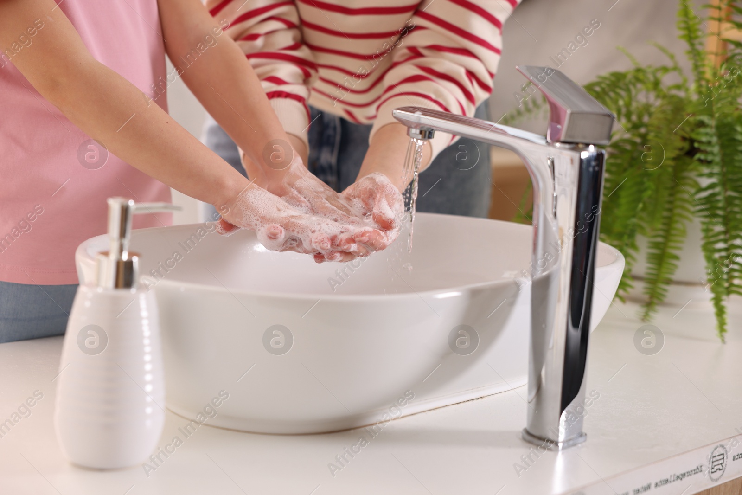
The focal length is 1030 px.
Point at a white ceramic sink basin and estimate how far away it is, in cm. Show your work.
Pixel: (343, 324)
Edges: (84, 279), (607, 305)
Size in pixels = √((607 - 84)² + (305 - 279)²) = 524 px
Physical size ≈ 38.4 cm
Depth = focal length · physical size / size in pixels = 1030 · 38.4 / 524 = 75.5 cm
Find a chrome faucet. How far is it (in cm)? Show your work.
Pixel: (553, 241)
Edges: (535, 69), (567, 446)
Size in pixels = √((567 - 535)² + (446 - 69)²) = 378 px
Physical size ≈ 27.3 cm
Depth = focal length · physical size / size in pixels = 1030 · 27.3 / 378 = 74.4 cm
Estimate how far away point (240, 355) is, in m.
0.71
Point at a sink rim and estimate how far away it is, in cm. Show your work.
Pixel: (335, 298)
Edges: (79, 268), (620, 268)
Size in pixels = 620 - 79 = 541 px
Physical size ≈ 39.7 cm
Depth = focal length · physical size / size in pixels = 1030 · 39.7 / 541 = 75.6 cm
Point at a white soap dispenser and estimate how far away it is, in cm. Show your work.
Pixel: (112, 357)
Edges: (103, 467), (125, 200)
Size in pixels = √((125 - 103)² + (467 - 200)²) = 268 px
Physical size ≈ 17.3 cm
Depth = focal length · physical size / size in pixels = 1030 · 17.3 / 268 = 66.5 cm
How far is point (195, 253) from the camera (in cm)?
96.1
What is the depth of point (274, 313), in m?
0.70
